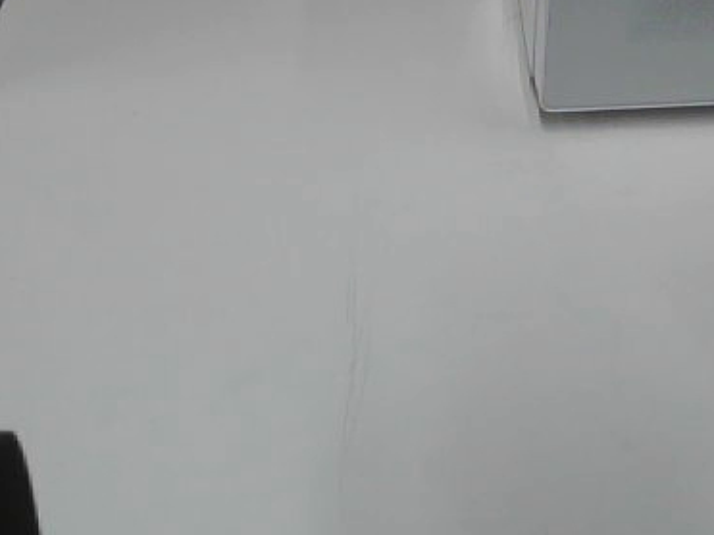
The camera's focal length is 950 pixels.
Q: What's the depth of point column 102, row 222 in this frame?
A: 53.2 cm
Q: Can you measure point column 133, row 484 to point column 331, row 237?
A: 16.1 cm
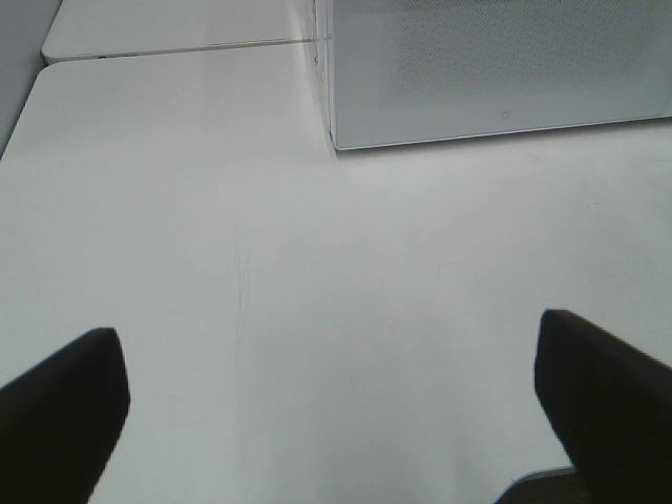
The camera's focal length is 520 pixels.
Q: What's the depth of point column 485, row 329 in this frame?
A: 39.9 cm
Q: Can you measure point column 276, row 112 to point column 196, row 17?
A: 28.2 cm
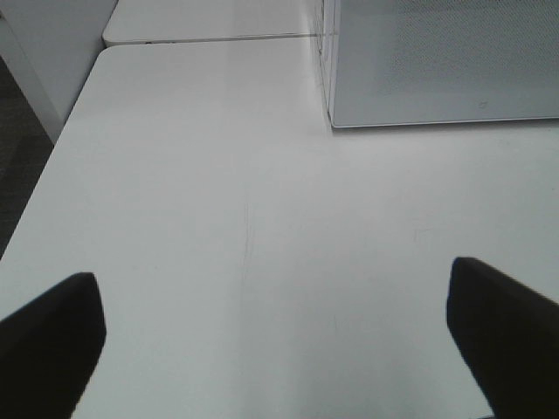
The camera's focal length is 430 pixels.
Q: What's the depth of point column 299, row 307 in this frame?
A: 39.8 cm
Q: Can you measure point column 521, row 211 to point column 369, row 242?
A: 16.7 cm
